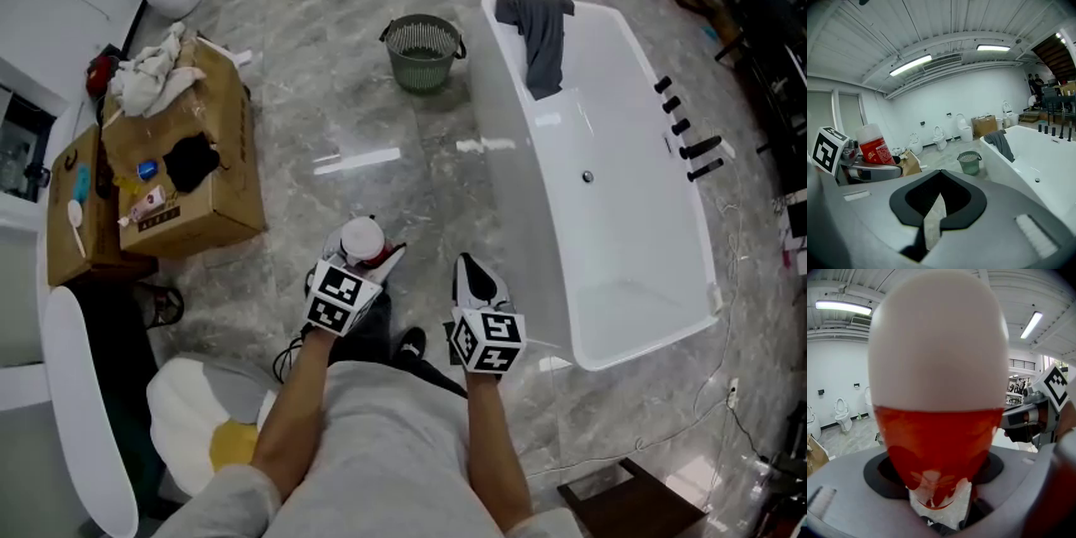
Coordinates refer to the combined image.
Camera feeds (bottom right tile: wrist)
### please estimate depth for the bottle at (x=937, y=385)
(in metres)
0.045 m

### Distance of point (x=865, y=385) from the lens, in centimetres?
179.8 cm

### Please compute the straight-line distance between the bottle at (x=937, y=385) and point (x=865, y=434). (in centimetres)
207.3 cm

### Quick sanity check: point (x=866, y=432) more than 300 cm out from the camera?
no

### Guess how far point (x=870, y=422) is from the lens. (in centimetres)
162.0 cm

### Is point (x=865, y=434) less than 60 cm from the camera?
no

